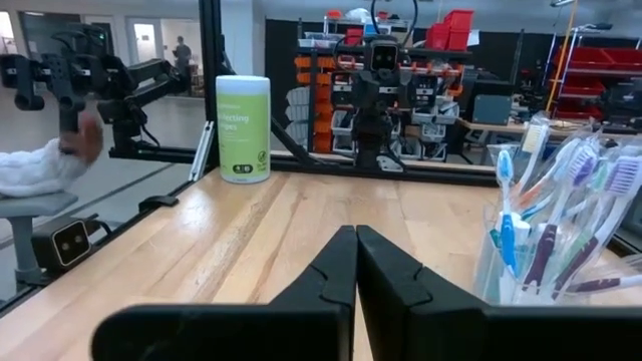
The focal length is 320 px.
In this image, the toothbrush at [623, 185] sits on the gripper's right.
